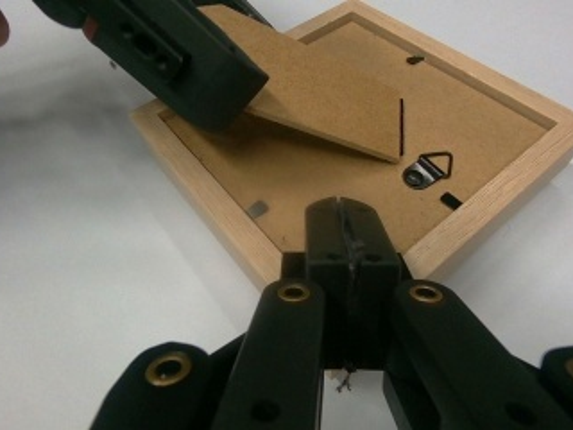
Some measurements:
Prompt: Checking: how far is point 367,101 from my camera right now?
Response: about 0.135 m

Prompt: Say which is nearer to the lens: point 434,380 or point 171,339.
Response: point 434,380

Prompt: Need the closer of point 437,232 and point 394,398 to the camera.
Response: point 394,398

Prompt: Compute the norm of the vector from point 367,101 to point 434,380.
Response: about 0.103 m

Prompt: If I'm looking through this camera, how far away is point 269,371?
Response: about 0.053 m

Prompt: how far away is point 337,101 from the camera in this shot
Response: about 0.128 m

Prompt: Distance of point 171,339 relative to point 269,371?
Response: about 0.088 m

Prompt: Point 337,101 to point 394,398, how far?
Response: about 0.091 m

